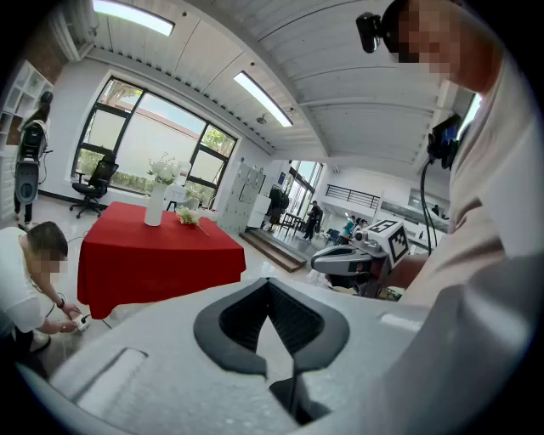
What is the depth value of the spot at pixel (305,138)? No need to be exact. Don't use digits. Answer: nine feet
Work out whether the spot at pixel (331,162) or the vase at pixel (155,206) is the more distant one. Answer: the spot at pixel (331,162)
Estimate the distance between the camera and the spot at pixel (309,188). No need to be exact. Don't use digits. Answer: seventeen feet
